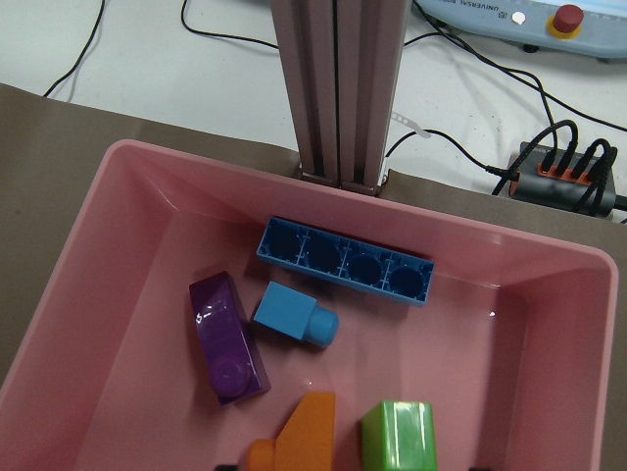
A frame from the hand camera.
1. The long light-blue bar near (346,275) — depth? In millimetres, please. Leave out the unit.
335
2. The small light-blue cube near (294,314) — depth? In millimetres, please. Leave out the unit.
325
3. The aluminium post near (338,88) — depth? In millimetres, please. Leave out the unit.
252
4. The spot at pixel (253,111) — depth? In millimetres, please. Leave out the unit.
544
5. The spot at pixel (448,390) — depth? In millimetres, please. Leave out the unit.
334
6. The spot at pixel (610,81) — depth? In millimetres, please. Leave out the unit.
523
